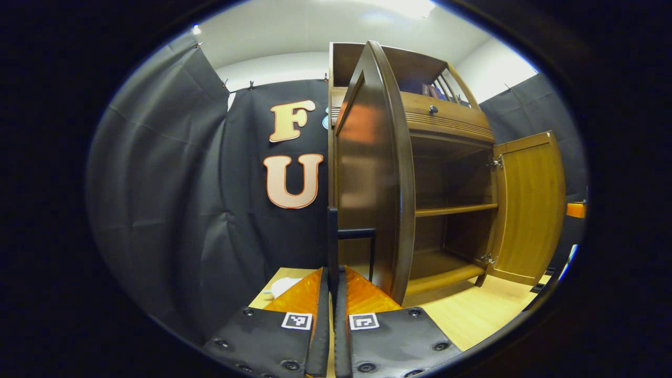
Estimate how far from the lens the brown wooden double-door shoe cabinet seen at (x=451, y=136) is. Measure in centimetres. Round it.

37 cm

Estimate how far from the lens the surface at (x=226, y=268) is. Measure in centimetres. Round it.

64 cm

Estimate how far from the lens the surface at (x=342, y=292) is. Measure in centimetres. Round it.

9 cm

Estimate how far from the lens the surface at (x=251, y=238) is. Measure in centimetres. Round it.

82 cm

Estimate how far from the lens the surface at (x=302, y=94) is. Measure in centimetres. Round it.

89 cm

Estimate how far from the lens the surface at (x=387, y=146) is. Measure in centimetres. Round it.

12 cm

